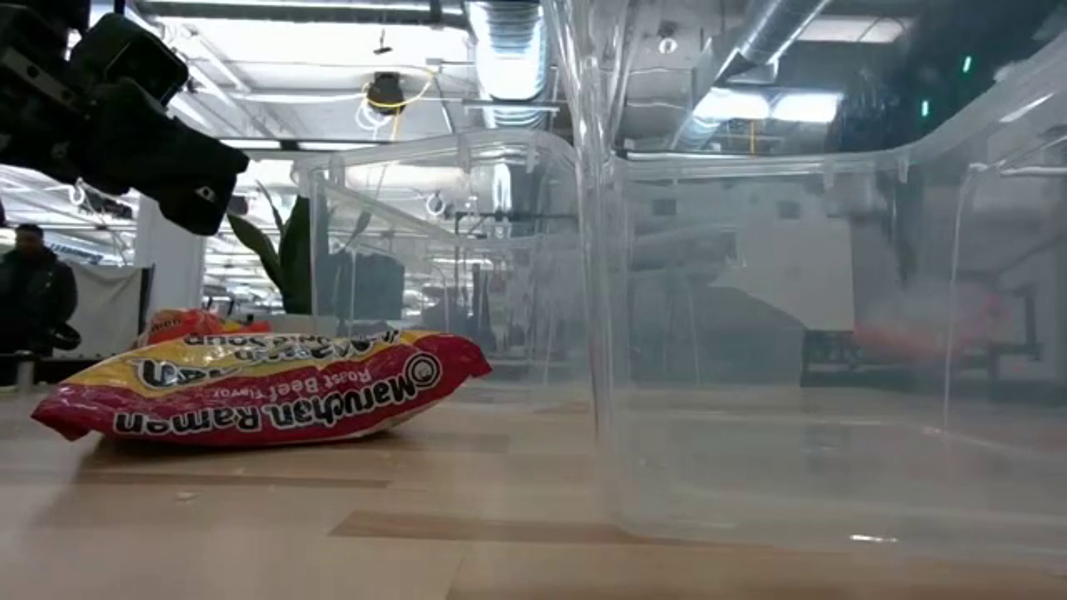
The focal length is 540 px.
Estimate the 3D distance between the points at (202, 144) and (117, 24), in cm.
10.7
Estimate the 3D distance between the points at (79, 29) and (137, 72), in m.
0.07
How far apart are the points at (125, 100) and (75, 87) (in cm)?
4.3
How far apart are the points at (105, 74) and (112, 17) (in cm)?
4.0
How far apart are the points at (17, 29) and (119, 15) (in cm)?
10.1
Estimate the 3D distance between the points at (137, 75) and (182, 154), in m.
0.09
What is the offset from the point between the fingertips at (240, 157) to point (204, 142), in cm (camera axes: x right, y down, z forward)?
-2.0, -0.8, -0.6
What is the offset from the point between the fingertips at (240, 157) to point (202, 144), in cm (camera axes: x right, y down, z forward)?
-2.0, -0.7, -0.7
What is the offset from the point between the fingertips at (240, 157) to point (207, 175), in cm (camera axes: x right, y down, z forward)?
-2.4, 1.1, 0.4
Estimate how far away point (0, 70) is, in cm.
28.7
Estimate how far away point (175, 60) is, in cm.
39.1
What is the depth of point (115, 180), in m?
0.37
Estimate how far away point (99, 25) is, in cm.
35.7
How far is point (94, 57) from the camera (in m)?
0.35
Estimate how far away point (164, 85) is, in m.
0.39
